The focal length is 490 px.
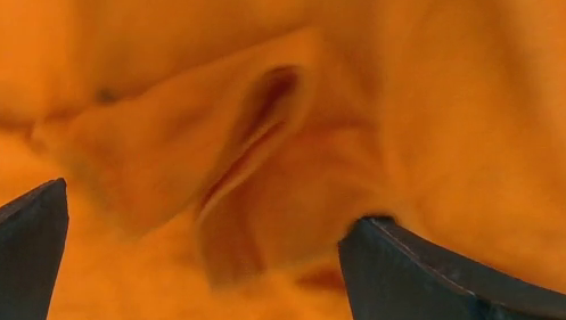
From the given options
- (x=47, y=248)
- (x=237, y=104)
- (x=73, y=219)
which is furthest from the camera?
(x=73, y=219)

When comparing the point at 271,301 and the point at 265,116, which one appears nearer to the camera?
the point at 265,116

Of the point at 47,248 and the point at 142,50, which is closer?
the point at 47,248

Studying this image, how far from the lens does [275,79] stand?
160 mm

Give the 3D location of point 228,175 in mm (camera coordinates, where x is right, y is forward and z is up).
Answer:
(-19, 170, -6)

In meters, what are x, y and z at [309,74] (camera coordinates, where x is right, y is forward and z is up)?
(0.008, 0.159, 0.027)

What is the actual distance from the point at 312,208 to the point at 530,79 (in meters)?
0.079

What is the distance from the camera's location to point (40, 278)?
0.120 m

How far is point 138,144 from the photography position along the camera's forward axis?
0.167 metres

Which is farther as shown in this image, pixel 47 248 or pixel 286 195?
pixel 286 195

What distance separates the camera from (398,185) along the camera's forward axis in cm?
17.7

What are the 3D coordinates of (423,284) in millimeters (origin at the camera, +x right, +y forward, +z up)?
(25, 95, -23)

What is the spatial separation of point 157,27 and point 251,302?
4.21 inches

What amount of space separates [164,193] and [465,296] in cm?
11.4

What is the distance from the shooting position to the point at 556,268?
7.29 inches

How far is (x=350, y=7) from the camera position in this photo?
16.0 cm

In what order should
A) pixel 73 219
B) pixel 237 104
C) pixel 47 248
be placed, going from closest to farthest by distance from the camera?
pixel 47 248 < pixel 237 104 < pixel 73 219

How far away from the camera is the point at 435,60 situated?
0.541 ft

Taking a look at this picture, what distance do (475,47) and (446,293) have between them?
0.102 m

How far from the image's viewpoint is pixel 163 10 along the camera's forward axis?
16.0cm

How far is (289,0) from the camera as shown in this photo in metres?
0.159

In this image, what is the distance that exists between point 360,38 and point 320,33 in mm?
13

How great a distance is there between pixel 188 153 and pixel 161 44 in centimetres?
3.8
